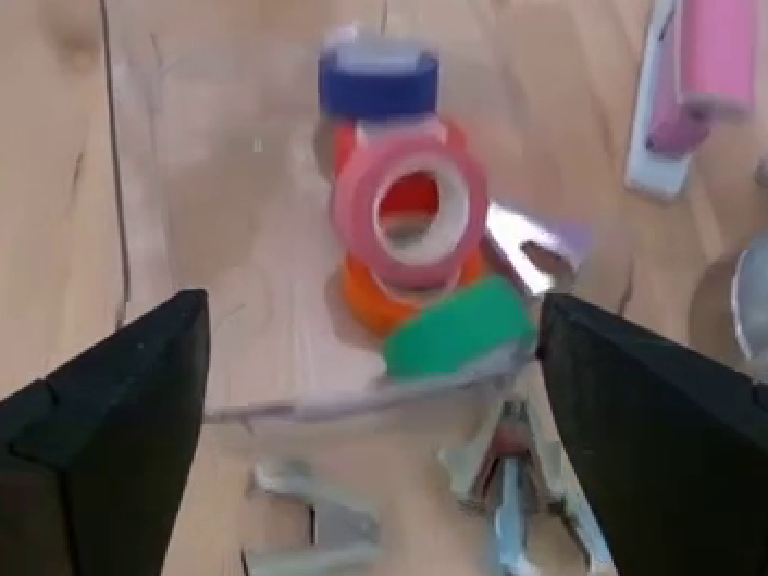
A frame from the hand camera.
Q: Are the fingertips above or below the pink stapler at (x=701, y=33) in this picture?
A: below
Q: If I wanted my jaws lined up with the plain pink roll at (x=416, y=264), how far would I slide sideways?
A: 31 mm to the right
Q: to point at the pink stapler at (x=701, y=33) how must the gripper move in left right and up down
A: 177 mm to the right, 14 mm up
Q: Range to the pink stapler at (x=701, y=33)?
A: approximately 341 mm
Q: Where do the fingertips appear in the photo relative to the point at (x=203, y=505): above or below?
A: above
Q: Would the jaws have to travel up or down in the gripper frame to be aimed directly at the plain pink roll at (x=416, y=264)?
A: down
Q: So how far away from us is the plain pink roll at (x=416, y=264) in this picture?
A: approximately 292 mm
